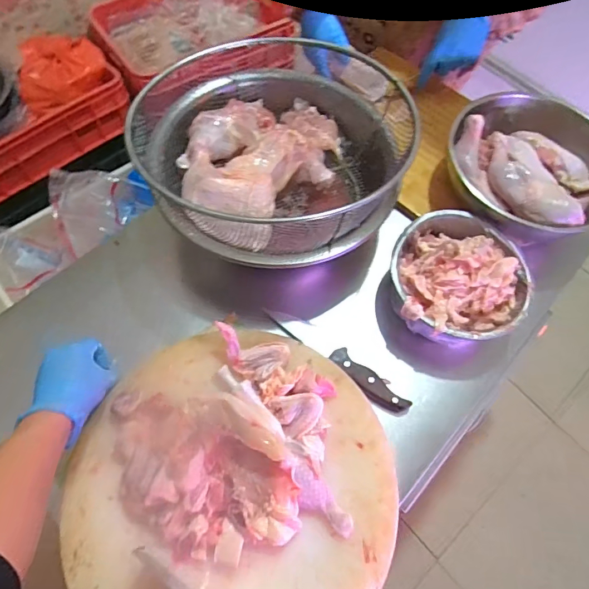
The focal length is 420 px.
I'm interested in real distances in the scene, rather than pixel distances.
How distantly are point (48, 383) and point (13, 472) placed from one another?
0.526ft

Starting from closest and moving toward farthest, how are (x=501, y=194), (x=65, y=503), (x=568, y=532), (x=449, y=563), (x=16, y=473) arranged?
(x=16, y=473) < (x=65, y=503) < (x=501, y=194) < (x=568, y=532) < (x=449, y=563)

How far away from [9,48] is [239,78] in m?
1.061

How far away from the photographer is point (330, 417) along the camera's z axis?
1.881 feet

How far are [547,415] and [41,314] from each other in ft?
5.223

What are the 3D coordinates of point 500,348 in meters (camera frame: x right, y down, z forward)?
(0.314, 0.082, 0.648)

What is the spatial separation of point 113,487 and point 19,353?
10.04 inches

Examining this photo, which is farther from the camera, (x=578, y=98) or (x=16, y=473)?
(x=578, y=98)

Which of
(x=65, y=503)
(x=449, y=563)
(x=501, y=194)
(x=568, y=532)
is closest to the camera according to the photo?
(x=65, y=503)

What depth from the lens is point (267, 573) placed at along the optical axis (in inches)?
19.69

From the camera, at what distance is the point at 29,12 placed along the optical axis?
55.54 inches

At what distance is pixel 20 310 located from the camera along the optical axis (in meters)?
0.638

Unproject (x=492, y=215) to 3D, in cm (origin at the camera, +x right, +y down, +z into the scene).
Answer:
(30.2, -12.1, 64.6)

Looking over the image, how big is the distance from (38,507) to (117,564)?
0.170m

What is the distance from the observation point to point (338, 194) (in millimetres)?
703

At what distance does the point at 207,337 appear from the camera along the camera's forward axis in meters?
0.621

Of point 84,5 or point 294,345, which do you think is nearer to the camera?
point 294,345

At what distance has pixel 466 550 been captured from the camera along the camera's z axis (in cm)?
161.4

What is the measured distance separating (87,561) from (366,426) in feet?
1.202

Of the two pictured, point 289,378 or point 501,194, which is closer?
point 289,378

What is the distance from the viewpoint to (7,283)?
3.623 ft

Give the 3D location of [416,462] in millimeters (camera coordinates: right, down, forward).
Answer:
(164, 228, 574)

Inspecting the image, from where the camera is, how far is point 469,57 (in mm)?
809
